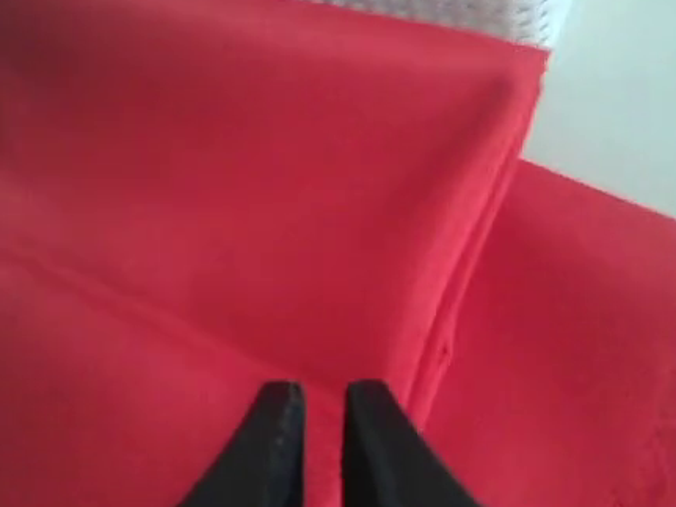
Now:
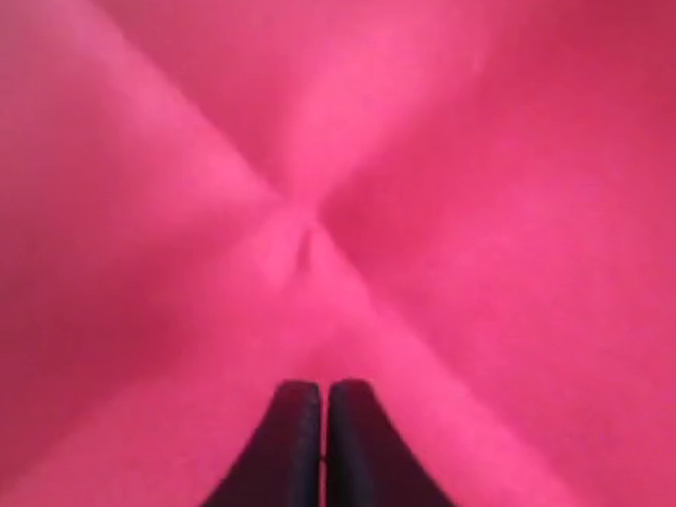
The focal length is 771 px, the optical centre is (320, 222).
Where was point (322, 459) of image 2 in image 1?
on the gripper
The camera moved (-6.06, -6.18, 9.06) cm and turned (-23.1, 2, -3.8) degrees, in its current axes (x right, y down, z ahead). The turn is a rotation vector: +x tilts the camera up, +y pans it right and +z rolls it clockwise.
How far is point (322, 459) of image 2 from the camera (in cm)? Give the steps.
Same point in image 1: it moves with the camera, so can't triangulate
Estimated depth ≈ 10.5 cm
